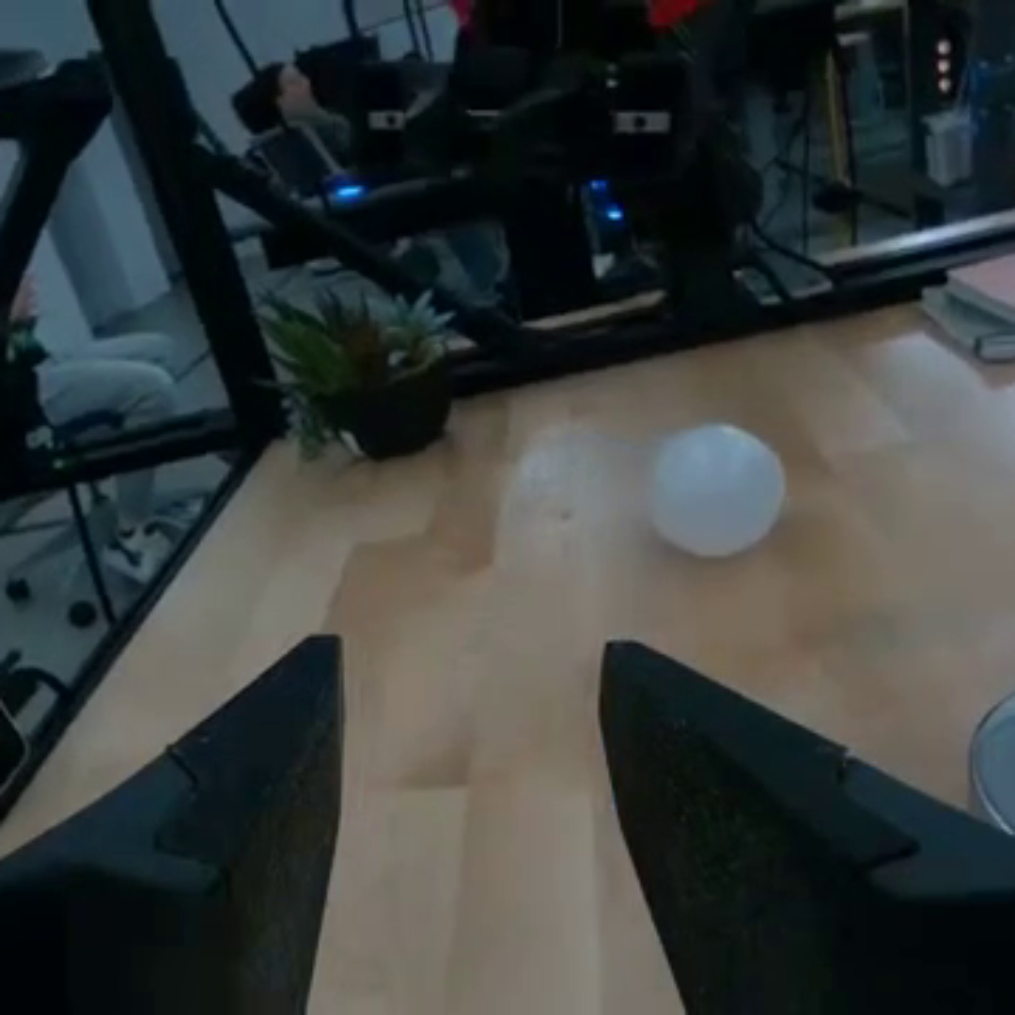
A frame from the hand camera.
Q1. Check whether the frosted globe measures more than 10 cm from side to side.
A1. nope

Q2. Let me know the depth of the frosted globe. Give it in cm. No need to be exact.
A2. 40 cm

